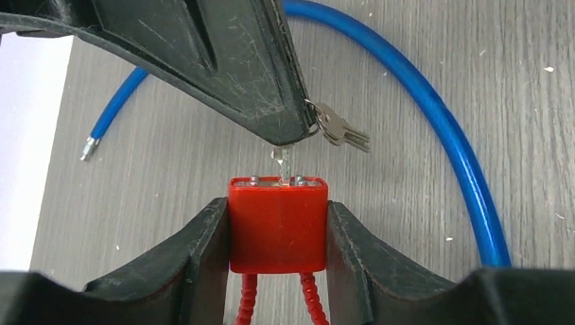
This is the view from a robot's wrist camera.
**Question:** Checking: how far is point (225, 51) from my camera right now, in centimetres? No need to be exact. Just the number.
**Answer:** 13

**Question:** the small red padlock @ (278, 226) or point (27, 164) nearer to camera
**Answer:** small red padlock @ (278, 226)

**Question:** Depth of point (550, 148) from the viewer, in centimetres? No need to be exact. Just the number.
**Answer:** 19

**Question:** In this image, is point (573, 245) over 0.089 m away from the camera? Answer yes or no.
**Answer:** yes

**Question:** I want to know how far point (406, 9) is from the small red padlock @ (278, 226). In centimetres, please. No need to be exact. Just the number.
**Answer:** 18

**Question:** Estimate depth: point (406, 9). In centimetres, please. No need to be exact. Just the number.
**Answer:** 25

